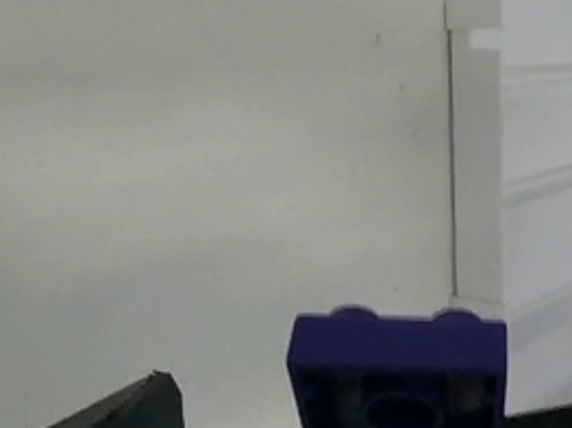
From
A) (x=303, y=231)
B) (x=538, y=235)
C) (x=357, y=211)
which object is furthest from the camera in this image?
(x=538, y=235)

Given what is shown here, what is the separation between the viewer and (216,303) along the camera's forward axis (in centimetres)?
42.4

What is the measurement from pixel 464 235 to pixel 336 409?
0.446 m

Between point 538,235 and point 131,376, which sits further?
point 538,235

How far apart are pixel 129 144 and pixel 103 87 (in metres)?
0.026

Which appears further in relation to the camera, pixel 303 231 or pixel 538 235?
pixel 538 235

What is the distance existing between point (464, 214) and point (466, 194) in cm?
1.3

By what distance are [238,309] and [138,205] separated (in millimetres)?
80

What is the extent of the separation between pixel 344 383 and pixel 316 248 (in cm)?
34.6

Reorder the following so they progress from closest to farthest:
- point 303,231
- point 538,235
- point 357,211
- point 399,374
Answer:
point 399,374, point 303,231, point 357,211, point 538,235

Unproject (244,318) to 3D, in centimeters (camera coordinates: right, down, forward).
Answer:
(-2.0, 5.3, 43.8)

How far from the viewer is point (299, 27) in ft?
1.480

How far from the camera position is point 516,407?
0.650 meters

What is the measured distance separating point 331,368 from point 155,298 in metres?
0.284

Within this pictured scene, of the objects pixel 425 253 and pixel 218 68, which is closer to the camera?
pixel 218 68

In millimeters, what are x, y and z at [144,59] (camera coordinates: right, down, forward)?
(-59, -65, 386)

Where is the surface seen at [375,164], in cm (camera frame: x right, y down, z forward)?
(5.3, -2.9, 50.3)

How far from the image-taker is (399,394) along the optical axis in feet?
0.406

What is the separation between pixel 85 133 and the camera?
36.9cm

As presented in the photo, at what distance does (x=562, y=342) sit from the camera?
69.7 centimetres

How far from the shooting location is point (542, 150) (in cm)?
64.0

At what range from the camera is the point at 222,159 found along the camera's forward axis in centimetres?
42.2

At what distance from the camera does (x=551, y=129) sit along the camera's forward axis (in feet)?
2.131
